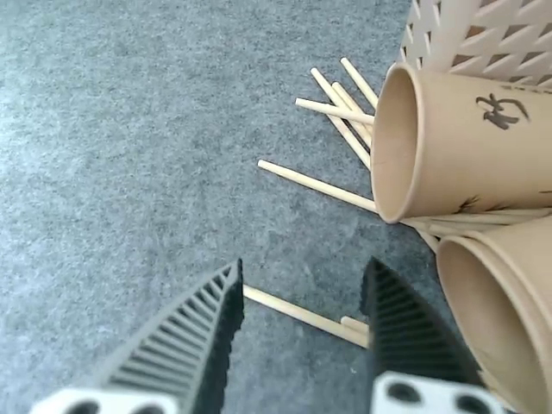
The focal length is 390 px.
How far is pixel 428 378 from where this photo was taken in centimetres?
7.9

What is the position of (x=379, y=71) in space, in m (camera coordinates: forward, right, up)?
(0.270, 0.072, 0.094)

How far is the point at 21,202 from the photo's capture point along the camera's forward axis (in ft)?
0.776

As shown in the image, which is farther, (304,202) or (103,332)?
(304,202)

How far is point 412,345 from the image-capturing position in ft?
0.293

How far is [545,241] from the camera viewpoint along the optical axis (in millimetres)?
139

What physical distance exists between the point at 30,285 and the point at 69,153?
0.285ft

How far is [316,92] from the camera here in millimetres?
265

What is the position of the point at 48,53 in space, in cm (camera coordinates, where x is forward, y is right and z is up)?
(29.7, -17.2, 11.7)

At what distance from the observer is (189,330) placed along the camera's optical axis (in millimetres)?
96

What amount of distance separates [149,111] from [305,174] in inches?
4.57

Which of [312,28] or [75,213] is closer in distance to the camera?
[75,213]

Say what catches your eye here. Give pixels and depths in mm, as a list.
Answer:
- chopstick [302, 315]: 194 mm

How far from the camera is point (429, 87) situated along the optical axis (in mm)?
160

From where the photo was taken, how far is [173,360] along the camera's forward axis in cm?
8.6

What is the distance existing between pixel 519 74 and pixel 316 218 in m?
0.122

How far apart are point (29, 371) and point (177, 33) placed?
0.243 metres

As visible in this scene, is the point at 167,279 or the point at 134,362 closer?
the point at 134,362
